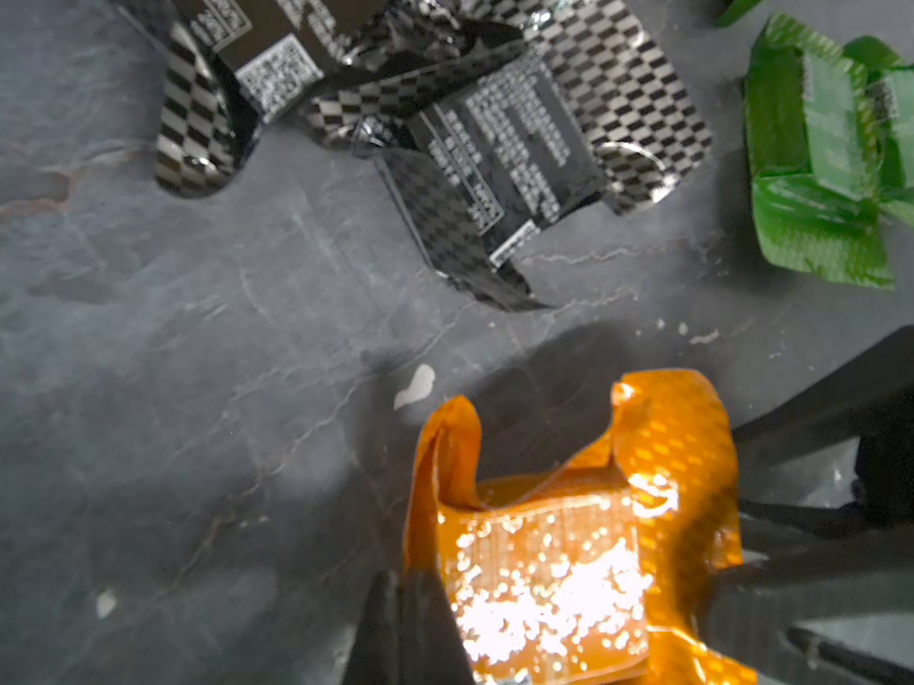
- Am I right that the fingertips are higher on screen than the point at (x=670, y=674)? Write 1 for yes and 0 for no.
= 1
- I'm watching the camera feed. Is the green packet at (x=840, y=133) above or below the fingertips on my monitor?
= above
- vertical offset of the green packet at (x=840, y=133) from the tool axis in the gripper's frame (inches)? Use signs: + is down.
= -2.0
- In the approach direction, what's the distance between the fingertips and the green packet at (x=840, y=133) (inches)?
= 4.5
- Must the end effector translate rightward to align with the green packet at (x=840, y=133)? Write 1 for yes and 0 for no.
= 1
